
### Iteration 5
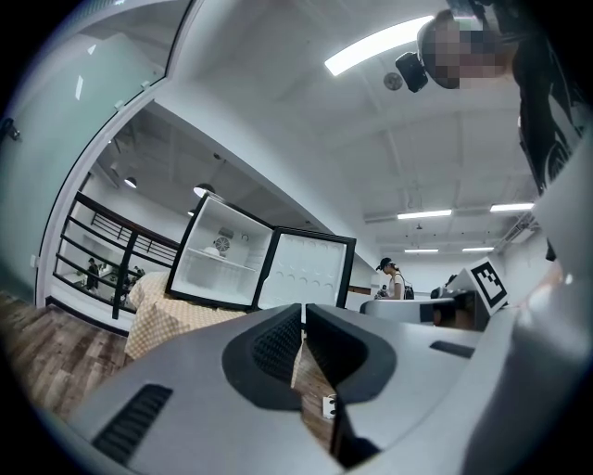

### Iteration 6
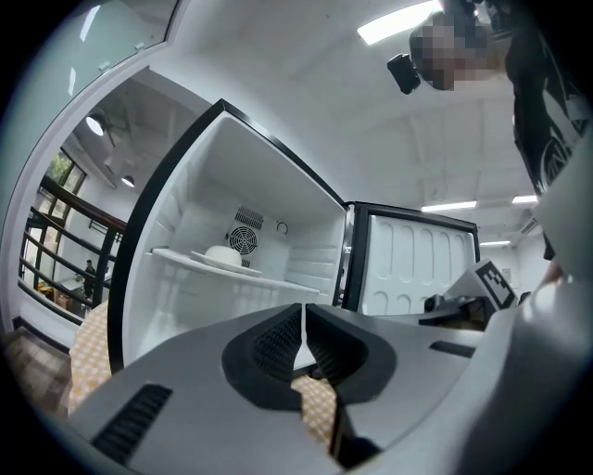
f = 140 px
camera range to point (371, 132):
7 feet
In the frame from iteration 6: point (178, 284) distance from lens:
1 foot
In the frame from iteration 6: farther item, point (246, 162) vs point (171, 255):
point (246, 162)
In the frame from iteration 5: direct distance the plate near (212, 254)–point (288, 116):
9 feet
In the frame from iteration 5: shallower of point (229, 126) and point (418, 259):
point (229, 126)
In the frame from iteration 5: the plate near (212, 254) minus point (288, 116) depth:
-5 feet
